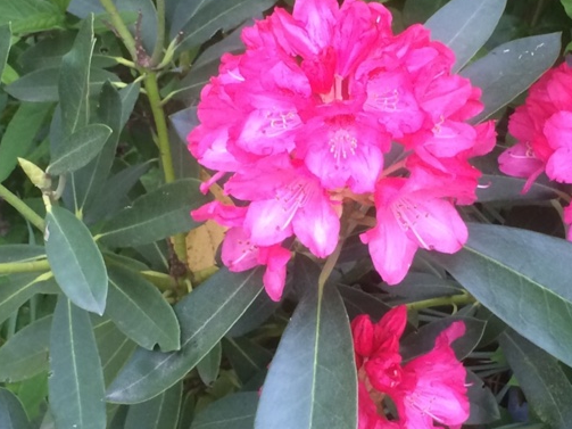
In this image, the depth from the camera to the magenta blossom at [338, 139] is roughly 0.567 meters.
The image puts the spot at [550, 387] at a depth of 0.735 meters.
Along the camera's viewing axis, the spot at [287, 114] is 0.574 meters out.
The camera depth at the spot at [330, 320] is 0.649 meters.
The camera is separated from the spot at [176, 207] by 0.652 meters.
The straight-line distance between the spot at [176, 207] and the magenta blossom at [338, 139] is 0.122 meters.
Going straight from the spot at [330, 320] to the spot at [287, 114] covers 0.126 meters.
